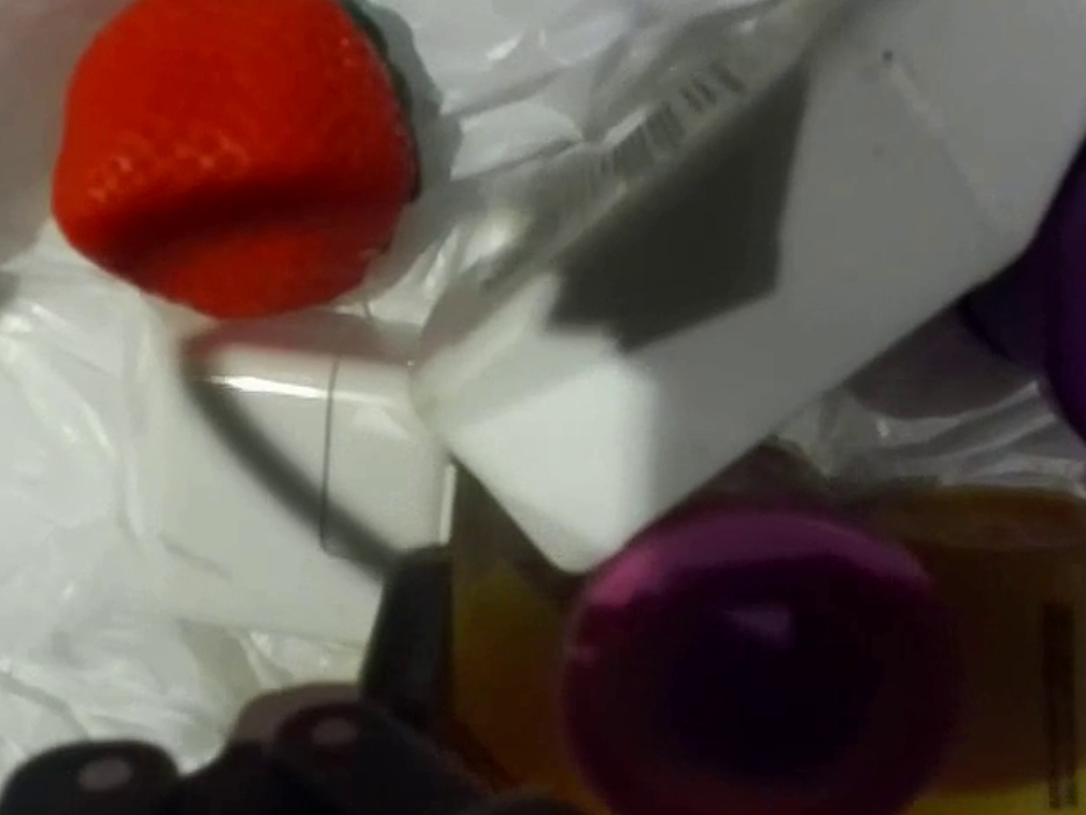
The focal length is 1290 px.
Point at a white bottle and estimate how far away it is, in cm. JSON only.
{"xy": [825, 190], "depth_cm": 13.9}
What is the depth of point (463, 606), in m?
0.181
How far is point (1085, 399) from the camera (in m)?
0.146
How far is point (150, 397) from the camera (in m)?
0.181
